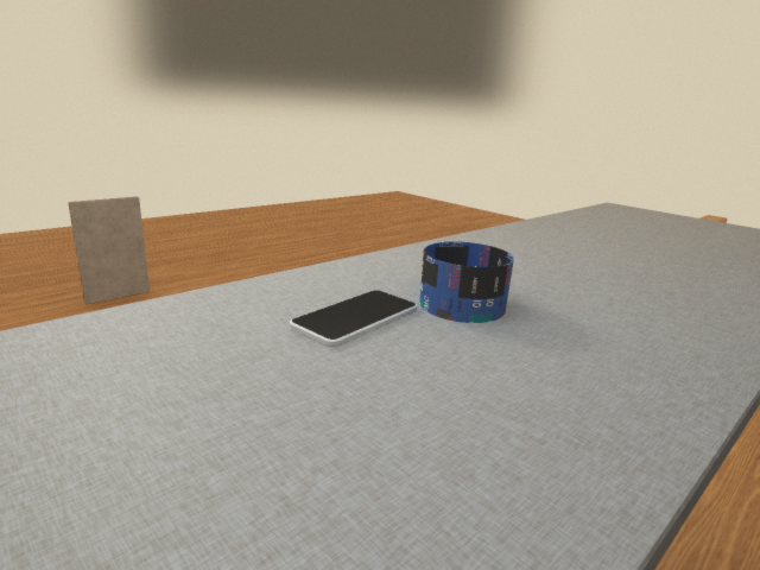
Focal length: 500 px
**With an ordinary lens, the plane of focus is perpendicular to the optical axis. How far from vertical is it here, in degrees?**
Around 20 deg

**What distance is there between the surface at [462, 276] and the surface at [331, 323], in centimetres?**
Around 15 cm

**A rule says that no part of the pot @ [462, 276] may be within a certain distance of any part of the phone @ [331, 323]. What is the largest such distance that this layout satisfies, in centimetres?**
Around 1 cm

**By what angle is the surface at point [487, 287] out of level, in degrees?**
Around 89 deg

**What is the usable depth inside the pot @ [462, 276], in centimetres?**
Around 6 cm

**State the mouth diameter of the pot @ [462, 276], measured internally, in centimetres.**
Around 11 cm

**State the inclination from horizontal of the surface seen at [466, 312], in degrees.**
Around 89 deg

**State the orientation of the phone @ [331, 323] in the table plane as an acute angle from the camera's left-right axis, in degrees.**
Around 49 deg

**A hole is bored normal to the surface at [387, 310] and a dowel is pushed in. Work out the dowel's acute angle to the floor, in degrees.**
Around 89 deg

